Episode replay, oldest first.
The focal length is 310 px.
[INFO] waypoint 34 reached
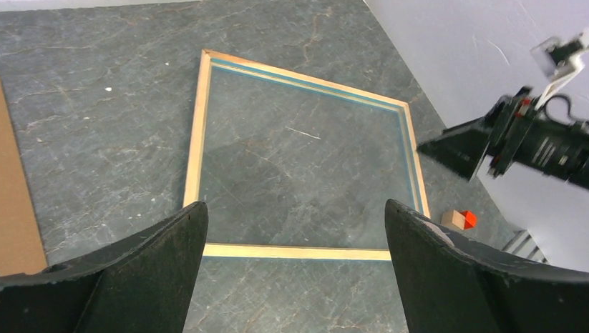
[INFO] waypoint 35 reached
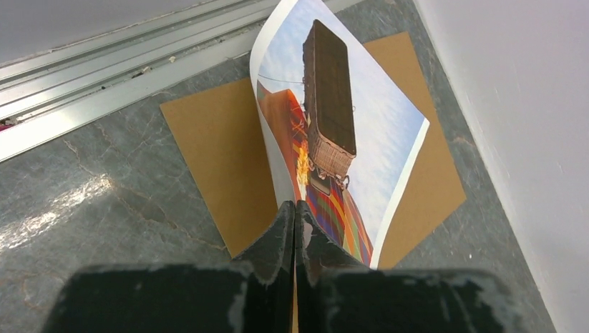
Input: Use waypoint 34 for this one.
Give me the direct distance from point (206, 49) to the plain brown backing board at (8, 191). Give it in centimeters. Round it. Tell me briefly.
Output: Roughly 33 centimeters.
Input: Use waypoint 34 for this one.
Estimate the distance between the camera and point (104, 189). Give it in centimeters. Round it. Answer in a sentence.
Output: The camera is 40 centimeters from point (104, 189).
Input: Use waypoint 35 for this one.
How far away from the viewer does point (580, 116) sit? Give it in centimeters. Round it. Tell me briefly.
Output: Depth: 47 centimeters.
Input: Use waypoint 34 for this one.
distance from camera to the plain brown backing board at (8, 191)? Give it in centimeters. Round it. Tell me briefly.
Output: Around 36 centimeters.
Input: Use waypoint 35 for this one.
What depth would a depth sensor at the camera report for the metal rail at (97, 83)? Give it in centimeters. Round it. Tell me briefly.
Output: About 29 centimeters.
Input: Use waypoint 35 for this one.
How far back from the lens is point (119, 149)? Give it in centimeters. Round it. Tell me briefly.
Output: 28 centimeters or so.
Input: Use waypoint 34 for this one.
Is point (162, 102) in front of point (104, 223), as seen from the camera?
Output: no
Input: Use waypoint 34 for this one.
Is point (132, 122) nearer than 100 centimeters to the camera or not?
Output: yes
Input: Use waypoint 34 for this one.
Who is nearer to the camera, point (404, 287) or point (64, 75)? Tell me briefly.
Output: Going with point (404, 287).
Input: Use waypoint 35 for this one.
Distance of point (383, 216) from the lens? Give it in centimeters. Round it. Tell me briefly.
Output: Close to 42 centimeters.
